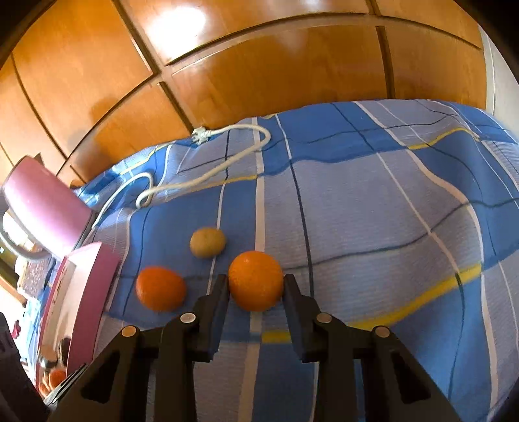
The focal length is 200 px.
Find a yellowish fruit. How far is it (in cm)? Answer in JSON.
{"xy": [208, 242], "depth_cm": 15.5}
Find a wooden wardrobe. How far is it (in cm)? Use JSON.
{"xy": [227, 65], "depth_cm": 24.3}
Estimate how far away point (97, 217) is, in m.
0.31
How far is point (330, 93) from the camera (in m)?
0.27
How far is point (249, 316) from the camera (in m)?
0.12
